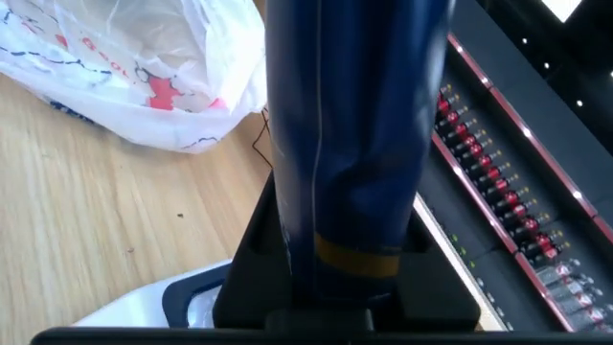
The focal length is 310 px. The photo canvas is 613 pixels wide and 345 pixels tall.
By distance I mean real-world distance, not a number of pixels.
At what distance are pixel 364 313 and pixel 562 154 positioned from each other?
2.229 m

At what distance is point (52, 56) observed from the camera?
0.230 metres

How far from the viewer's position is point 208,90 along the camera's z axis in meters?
0.396

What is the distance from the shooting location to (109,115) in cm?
24.3

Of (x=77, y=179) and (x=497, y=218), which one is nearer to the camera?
(x=77, y=179)

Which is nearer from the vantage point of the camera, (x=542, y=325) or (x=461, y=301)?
(x=461, y=301)

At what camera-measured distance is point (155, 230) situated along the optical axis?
26.5 cm

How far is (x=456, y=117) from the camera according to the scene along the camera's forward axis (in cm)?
193.6

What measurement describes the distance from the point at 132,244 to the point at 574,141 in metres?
2.260

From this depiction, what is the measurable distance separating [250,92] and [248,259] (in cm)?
31.2

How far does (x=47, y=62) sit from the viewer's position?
22.5 cm

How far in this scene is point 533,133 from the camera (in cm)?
177.2

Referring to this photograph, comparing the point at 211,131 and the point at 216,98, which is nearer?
the point at 211,131

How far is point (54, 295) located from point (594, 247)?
86.40 inches

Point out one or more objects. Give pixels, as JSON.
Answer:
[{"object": "pouch", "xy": [354, 125]}]

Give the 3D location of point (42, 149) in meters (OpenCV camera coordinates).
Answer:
(-0.188, -0.017, 0.224)

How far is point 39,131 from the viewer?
0.230 metres

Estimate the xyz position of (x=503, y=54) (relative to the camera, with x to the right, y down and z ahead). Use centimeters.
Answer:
(126.4, -74.9, 195.0)
